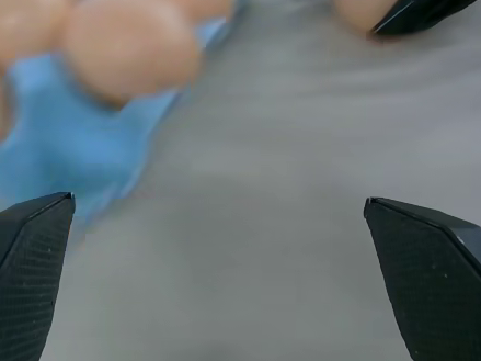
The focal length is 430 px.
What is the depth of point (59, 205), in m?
0.09
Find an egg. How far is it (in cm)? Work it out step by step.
Pixel: (130, 46)
Opposite edges: (68, 62), (190, 24)
Span in pixels = √((190 − 68)² + (62 − 24)²) = 128 px
Real span ≈ 4.7 cm
Depth = focal length × real span / span in pixels = 430 × 4.7 / 128 = 15.8 cm
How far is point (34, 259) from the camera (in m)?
0.08
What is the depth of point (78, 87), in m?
0.15
